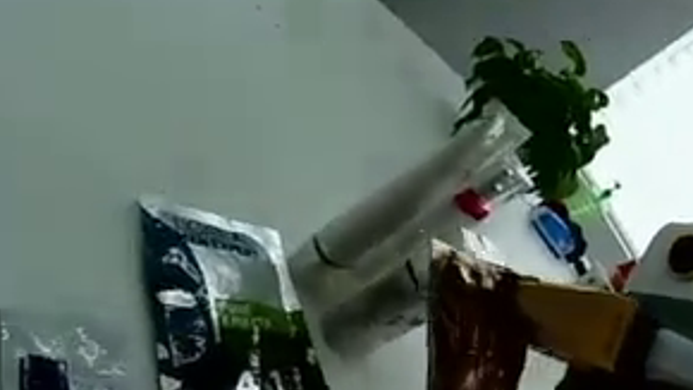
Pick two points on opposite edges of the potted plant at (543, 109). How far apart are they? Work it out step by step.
True size ≈ 36.7 cm
Opposite edges: (473, 54), (597, 151)
Apparent size = √((597 − 473)² + (151 − 54)²) = 157 px
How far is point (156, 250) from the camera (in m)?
0.252
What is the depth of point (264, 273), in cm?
31.8
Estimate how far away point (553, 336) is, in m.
0.162
